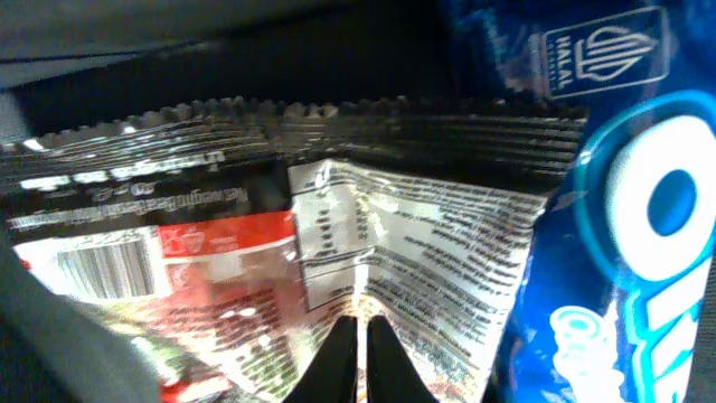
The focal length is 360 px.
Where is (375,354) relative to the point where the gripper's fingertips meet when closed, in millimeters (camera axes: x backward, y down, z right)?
(25, -4, 4)

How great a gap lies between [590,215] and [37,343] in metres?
0.16

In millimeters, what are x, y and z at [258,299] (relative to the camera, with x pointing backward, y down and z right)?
(-84, 23, -24)

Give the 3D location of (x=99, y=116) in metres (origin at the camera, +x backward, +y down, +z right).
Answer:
(-0.083, -0.020, -0.061)

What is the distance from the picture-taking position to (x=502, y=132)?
63 mm

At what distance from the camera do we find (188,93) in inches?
3.24

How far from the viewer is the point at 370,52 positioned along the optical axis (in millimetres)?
81

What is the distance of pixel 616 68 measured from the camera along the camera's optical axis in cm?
5.5

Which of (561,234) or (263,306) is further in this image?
(263,306)

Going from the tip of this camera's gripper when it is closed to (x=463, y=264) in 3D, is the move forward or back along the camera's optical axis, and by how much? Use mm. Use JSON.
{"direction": "back", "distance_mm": 20}

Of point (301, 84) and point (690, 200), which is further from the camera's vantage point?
point (301, 84)

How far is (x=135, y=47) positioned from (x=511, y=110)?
3.08 inches

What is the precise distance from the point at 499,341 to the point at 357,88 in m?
0.07

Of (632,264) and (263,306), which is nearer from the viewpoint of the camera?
(632,264)

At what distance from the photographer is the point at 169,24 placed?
0.08 m

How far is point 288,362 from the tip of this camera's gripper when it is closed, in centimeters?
1.9

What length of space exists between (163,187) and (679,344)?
0.365ft

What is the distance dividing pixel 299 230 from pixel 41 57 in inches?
2.64

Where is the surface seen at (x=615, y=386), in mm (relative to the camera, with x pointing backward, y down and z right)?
(-77, 40, 55)

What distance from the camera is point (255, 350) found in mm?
90

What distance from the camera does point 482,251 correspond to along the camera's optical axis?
0.07 metres

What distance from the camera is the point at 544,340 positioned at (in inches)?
2.99

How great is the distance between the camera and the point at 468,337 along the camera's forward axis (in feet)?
0.26

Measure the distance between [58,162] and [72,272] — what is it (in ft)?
0.08

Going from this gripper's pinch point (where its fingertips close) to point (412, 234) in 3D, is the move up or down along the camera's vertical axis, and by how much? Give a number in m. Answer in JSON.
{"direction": "up", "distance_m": 0.027}
